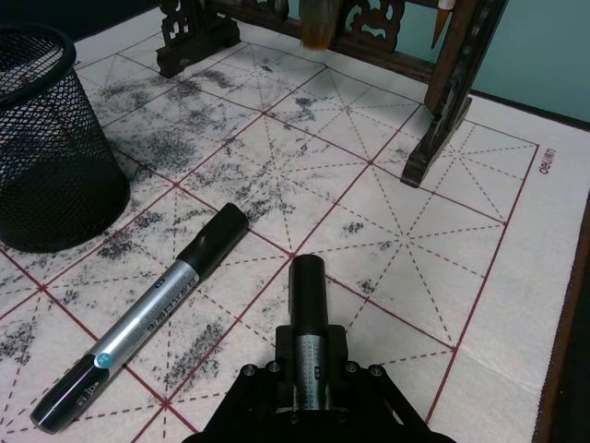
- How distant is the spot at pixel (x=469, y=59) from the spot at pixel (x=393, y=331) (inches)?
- 6.5 inches
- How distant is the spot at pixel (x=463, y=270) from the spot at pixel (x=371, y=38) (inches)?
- 6.9 inches
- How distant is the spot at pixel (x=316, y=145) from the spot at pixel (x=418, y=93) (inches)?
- 4.9 inches
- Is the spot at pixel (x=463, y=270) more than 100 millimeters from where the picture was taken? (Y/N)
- Y
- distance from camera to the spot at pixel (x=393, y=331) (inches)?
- 7.4 inches
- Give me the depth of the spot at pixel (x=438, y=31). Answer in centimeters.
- 22.0 centimeters
